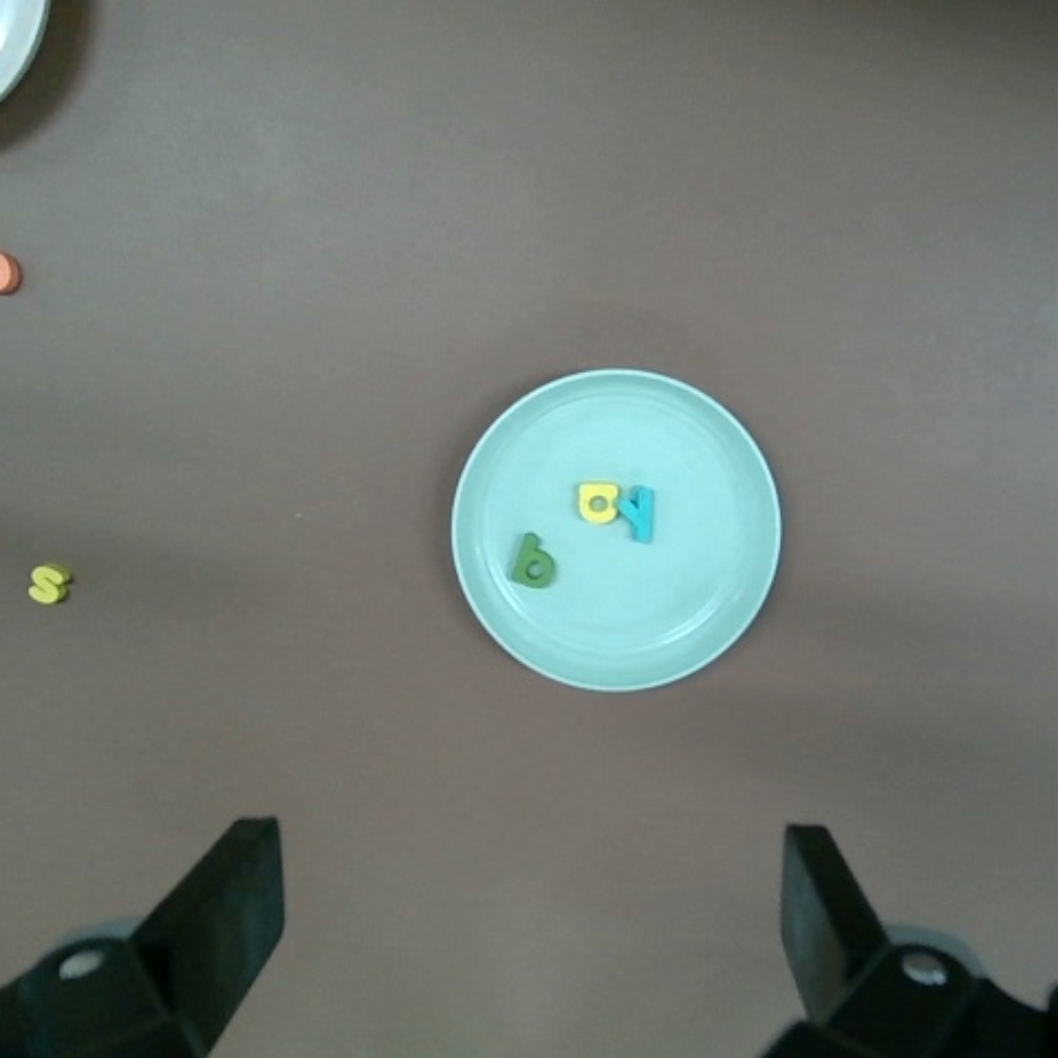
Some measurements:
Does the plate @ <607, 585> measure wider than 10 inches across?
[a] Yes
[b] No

b

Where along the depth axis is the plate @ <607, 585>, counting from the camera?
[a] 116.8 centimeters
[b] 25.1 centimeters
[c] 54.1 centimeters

c

